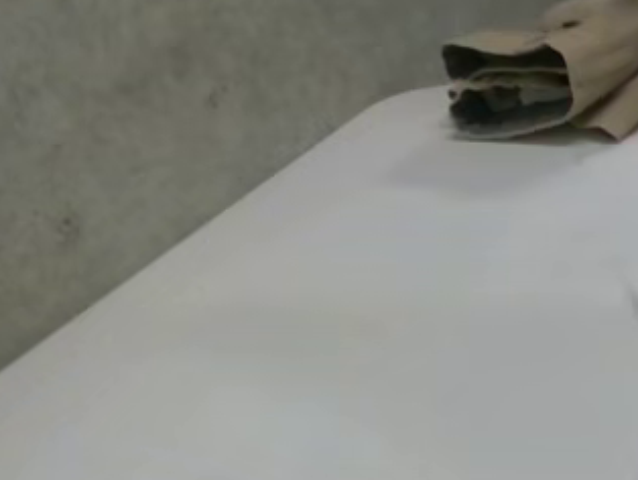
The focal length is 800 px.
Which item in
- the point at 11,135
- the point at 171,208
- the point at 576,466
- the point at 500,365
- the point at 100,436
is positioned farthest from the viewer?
the point at 171,208

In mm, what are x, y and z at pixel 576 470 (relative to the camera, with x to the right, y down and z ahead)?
(99, 89, 316)

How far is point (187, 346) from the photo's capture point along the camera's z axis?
0.56 m

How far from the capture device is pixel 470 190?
0.60 meters

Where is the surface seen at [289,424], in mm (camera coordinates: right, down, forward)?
(-15, 94, 426)

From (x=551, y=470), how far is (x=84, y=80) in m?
0.56

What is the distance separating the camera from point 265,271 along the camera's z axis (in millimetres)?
628

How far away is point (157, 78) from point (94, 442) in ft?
1.31

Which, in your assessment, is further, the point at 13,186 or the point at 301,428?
the point at 13,186

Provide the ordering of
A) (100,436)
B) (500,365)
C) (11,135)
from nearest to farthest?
(500,365) → (100,436) → (11,135)

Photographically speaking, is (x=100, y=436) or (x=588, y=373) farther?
(x=100, y=436)

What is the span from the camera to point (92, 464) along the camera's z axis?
47.3 centimetres

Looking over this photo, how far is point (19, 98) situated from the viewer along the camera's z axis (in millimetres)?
691

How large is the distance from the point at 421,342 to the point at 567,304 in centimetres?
8.1

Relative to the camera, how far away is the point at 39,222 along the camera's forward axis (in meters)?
0.71

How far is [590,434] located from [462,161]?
36.4 centimetres

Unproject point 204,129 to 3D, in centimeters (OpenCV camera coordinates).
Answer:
(-11.8, -11.5, 82.0)

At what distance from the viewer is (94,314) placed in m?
0.71

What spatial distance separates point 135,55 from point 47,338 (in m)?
0.28

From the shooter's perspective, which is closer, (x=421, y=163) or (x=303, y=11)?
(x=421, y=163)

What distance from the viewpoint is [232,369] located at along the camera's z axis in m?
0.51

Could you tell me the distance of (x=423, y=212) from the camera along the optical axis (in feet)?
1.98

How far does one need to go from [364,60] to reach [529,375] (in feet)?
2.17
